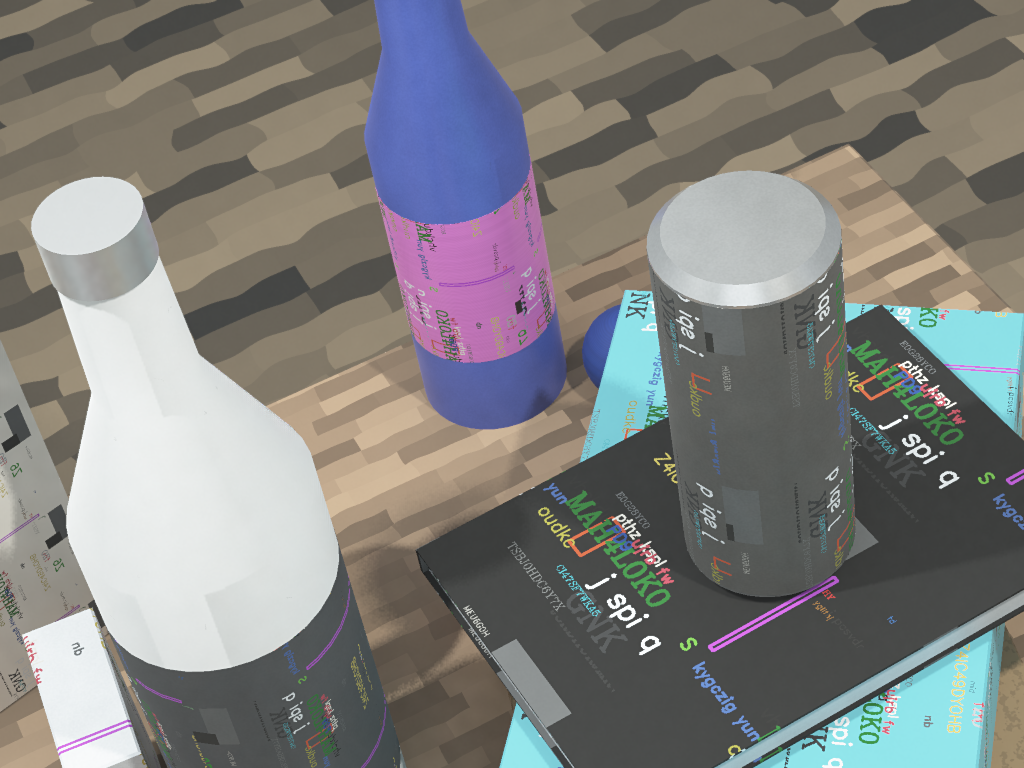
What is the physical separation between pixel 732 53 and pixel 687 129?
4.11 inches

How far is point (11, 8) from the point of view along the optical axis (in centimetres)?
222.5

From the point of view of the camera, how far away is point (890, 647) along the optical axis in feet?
2.27

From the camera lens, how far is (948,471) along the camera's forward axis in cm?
73.6

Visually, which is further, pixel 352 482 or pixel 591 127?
pixel 591 127

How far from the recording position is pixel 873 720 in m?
0.69

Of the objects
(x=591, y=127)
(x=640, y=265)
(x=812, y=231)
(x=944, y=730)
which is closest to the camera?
(x=812, y=231)

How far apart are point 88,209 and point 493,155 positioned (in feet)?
0.87

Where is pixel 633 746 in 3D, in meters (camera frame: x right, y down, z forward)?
(0.036, 0.106, 0.682)

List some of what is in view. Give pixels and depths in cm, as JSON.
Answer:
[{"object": "bottle", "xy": [202, 522], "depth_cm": 66.0}]

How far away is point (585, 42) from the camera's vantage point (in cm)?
206.9

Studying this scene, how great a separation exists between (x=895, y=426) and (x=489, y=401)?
0.23 metres

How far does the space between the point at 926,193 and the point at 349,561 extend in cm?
106.8

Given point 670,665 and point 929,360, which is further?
point 929,360

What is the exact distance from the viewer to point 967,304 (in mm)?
960

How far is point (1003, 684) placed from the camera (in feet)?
2.59

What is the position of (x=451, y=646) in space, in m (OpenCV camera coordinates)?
(-0.023, 0.099, 0.876)

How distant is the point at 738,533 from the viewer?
0.69 metres
